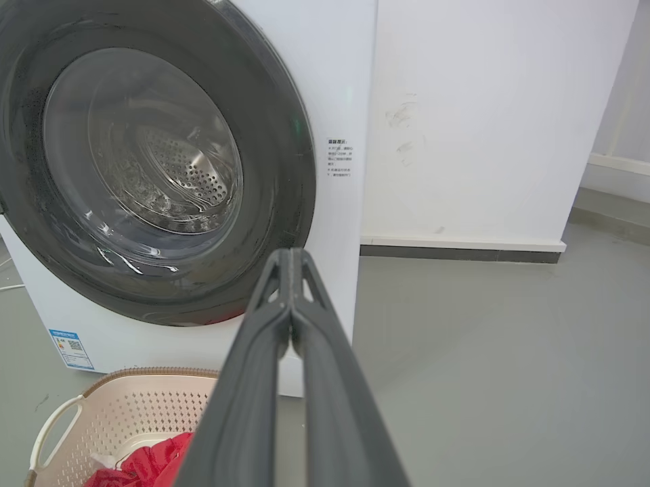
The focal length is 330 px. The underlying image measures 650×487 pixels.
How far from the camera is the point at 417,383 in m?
0.73

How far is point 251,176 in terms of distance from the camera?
1.346 feet

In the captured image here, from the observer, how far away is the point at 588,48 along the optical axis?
33.91 inches

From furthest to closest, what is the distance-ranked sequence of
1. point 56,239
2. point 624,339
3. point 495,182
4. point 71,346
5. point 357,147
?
point 495,182 → point 624,339 → point 71,346 → point 56,239 → point 357,147

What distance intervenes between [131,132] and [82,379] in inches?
22.88

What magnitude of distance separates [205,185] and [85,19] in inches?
9.74

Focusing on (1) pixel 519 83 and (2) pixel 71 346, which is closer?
(2) pixel 71 346

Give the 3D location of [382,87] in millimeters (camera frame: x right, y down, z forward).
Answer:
(150, -414, 904)

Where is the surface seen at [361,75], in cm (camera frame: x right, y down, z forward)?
(4.0, -18.6, 37.4)

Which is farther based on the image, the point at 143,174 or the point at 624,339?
the point at 624,339

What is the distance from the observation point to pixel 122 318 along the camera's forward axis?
577 millimetres

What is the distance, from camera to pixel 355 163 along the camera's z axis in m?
0.42

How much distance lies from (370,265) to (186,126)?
78.3 cm

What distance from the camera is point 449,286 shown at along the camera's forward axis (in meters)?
1.03

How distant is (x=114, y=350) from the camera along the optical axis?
2.051 ft

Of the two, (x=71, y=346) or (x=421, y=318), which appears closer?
(x=71, y=346)

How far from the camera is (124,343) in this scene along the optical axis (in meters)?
0.61

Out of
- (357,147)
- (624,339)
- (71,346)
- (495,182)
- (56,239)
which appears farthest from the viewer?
(495,182)

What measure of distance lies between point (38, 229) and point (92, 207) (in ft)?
0.27

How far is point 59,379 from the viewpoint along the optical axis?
68.3 centimetres

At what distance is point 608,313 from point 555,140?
1.563 feet

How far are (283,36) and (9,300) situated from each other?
1.16 metres

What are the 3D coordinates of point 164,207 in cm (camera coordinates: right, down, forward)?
(-26.5, -5.9, 52.6)
